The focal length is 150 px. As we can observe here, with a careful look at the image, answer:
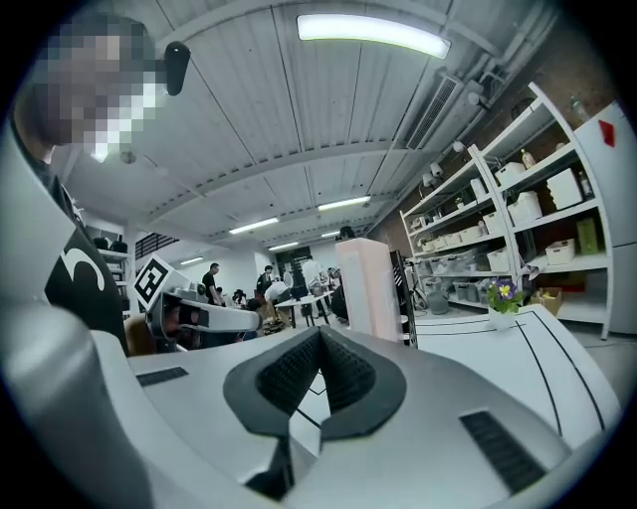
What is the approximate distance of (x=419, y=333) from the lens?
462 millimetres

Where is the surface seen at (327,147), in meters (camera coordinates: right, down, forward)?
(0.129, -1.677, 2.116)

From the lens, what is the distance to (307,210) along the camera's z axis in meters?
4.291

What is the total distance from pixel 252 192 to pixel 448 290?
13.938ft

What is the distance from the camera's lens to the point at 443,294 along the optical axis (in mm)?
1993

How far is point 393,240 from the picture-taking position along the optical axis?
16.589 feet

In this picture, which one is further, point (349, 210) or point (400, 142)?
point (349, 210)

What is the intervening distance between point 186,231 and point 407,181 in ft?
20.761

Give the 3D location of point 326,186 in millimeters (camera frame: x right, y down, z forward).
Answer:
(165, -1537, 3321)

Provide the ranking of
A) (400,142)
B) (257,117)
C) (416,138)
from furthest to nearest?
(400,142) > (416,138) > (257,117)

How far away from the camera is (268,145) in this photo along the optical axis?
1.839 meters

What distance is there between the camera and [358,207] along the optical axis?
4830mm

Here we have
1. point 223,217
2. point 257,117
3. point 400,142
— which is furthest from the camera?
point 223,217

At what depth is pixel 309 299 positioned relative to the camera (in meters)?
2.118

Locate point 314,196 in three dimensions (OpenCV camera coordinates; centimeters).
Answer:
(-14.6, -140.6, 362.6)

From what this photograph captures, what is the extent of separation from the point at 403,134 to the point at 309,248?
4.270 metres

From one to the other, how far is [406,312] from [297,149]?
2.520m

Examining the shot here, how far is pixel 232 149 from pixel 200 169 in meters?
0.656

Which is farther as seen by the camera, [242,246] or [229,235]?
[242,246]

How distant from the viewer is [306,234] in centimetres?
530.2

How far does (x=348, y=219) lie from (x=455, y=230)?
3.436 m

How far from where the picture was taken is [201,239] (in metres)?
3.961
